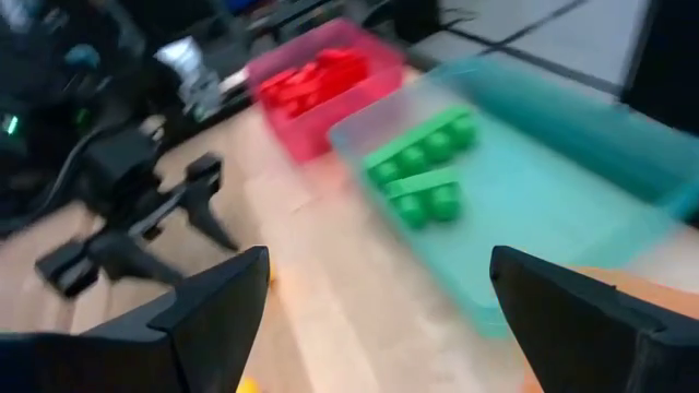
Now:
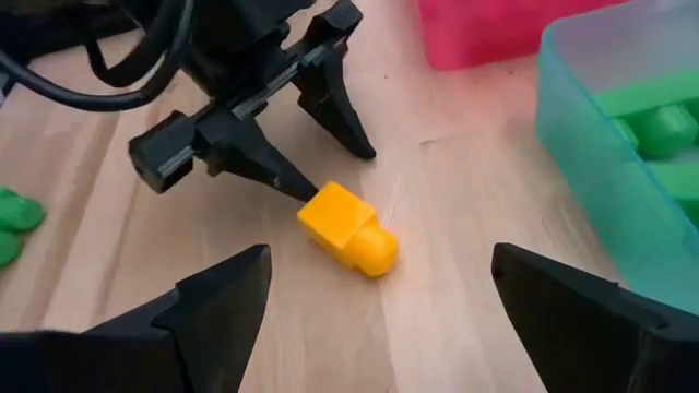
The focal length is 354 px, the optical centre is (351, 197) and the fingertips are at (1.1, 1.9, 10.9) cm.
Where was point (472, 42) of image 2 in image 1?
[313, 142]
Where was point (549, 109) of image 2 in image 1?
[355, 168]
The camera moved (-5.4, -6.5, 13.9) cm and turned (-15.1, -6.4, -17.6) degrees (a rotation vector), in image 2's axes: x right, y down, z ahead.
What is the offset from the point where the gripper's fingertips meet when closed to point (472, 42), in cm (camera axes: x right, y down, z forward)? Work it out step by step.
In image 1: (313, 142)
Lens distortion: small
With the camera's turn undone = (313, 142) rotated by (15.1, 6.4, 17.6) degrees = (386, 38)
Disparity in x = 386 - 472 = -86 px
Pixels from centre = 386 - 351 = 35 px
Depth = (focal length * move right - pixels from centre * move ahead) / disparity = (354 * (-5.4) - 35 * 13.9) / (-86) = (-1911.6 - 486.5) / (-86) = -2398.1 / (-86) = 27.9 cm
Right of the camera: about 9.6 cm
Down from the camera: about -12.4 cm
Offset = (right, down, depth) - fingertips = (9.6, -12.4, 27.9) - (1.1, 1.9, 10.9) = (8.5, -14.3, 17.0) cm
Between the fingers? no
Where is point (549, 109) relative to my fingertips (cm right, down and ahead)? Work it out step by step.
In image 1: (355, 168)
Lens distortion: small
With the camera's turn undone = (355, 168) rotated by (15.1, 6.4, 17.6) degrees = (420, 80)
Disparity in x = 420 - 549 = -129 px
Pixels from centre = 420 - 351 = 69 px
Depth = (focal length * move right - pixels from centre * move ahead) / disparity = (354 * (-5.4) - 69 * 13.9) / (-129) = (-1911.6 - 959.1) / (-129) = -2870.7 / (-129) = 22.3 cm
Right of the camera: about 12.7 cm
Down from the camera: about -5.6 cm
Offset = (right, down, depth) - fingertips = (12.7, -5.6, 22.3) - (1.1, 1.9, 10.9) = (11.6, -7.5, 11.4) cm
Between the fingers? no
